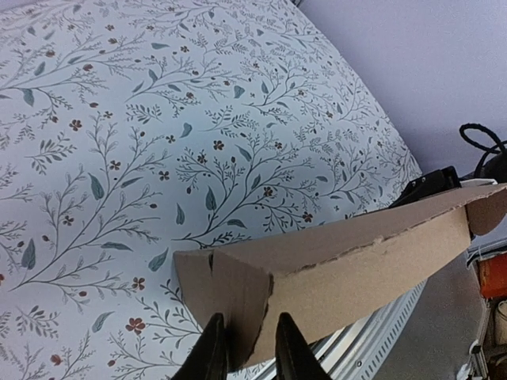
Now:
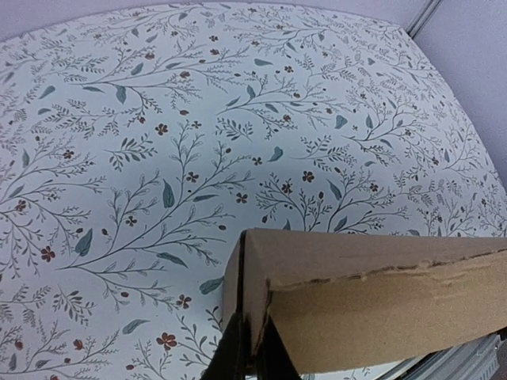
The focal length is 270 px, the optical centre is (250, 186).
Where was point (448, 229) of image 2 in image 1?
[351, 171]
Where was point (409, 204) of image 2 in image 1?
[312, 155]
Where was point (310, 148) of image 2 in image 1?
[216, 119]
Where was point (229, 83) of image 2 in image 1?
[131, 70]
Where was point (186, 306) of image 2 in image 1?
[142, 287]
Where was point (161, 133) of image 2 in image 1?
[76, 129]
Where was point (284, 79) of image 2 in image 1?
[182, 59]
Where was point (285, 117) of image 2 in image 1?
[188, 94]
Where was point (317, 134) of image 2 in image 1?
[219, 105]
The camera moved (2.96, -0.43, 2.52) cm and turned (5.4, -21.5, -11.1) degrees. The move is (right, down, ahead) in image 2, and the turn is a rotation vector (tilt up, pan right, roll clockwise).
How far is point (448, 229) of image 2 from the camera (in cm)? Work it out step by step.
In image 1: (351, 171)
Lens distortion: too large to triangulate
Estimated depth ≈ 36.3 cm
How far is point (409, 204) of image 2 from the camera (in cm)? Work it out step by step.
In image 1: (312, 155)
Lens distortion: too large to triangulate
Estimated depth ≈ 36.3 cm
